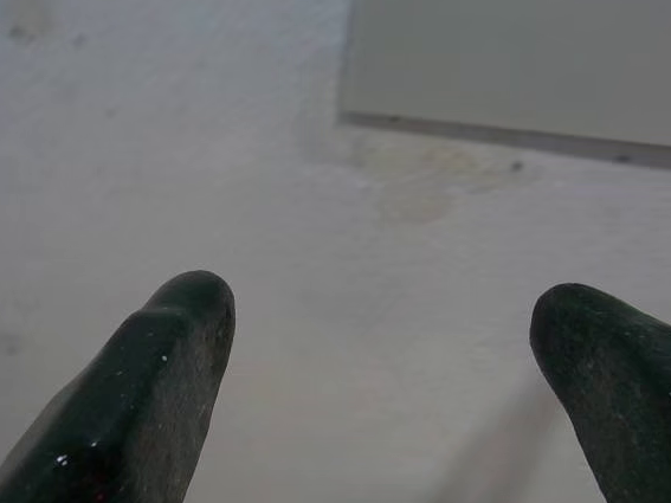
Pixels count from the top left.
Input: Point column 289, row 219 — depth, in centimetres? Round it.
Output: 24cm
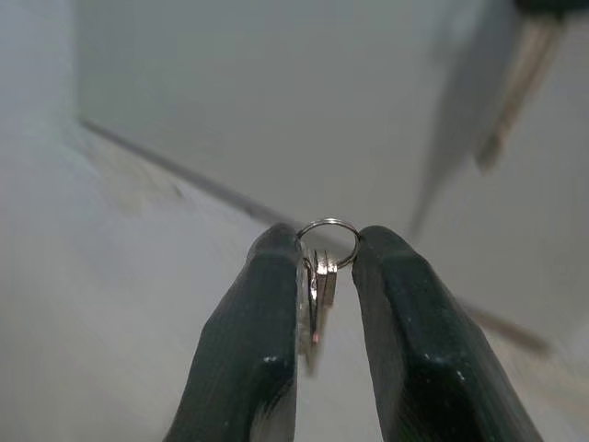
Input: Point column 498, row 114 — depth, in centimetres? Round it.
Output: 12cm
